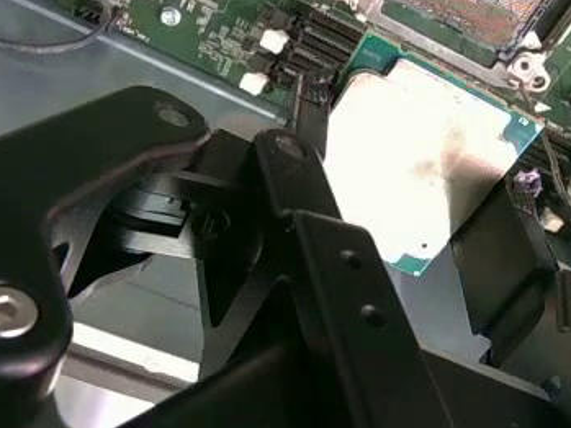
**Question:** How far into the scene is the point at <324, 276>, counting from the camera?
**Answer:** The depth is 84 millimeters.

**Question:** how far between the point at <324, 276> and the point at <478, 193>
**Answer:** That's roughly 82 millimeters.

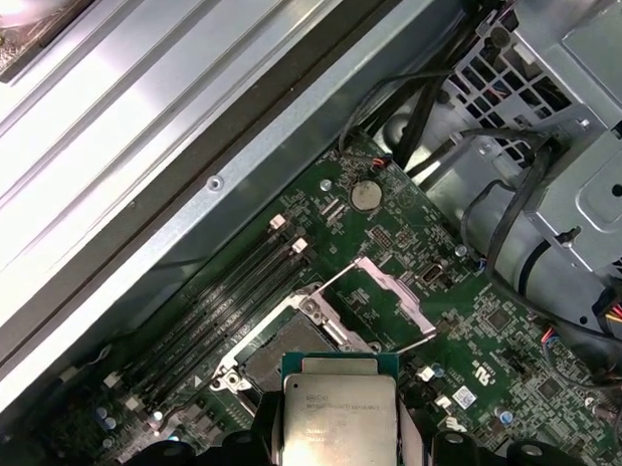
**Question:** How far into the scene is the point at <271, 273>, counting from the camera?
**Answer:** The depth is 264 millimeters.

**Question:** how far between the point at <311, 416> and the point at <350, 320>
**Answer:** That's roughly 123 millimeters.

